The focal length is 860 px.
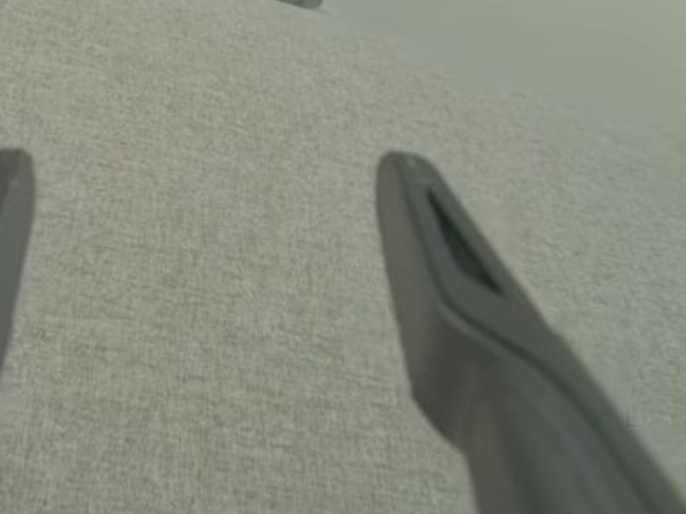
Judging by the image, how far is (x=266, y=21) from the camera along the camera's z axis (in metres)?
0.418

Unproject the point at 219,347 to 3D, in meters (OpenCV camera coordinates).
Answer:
(-0.035, 0.025, 0.243)

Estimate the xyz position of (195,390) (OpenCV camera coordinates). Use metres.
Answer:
(-0.039, 0.036, 0.230)

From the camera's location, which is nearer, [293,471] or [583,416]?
[583,416]

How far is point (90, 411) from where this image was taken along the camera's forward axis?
212mm

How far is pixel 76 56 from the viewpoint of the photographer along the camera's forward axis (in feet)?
1.032

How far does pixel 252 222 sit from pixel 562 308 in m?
0.113

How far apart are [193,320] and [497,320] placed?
0.171m

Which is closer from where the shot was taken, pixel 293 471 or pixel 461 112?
pixel 293 471

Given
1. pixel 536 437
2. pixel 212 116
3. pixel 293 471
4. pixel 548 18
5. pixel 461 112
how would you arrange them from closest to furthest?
pixel 536 437 < pixel 293 471 < pixel 212 116 < pixel 461 112 < pixel 548 18

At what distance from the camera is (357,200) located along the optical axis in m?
0.317

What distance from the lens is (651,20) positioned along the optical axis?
835 millimetres

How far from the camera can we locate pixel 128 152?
0.932 feet

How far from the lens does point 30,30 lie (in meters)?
0.316

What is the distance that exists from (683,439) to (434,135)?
14.9 cm

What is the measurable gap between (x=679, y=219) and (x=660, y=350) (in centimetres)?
10.3

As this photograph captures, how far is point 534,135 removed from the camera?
0.419 metres

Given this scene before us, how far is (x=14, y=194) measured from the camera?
91 mm

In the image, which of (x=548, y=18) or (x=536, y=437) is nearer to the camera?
(x=536, y=437)

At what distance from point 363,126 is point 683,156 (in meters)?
0.200

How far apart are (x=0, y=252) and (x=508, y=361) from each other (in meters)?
0.050

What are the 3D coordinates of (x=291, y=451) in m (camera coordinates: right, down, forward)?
(-0.014, 0.050, 0.230)

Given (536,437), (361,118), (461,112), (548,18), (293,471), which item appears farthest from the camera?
(548,18)
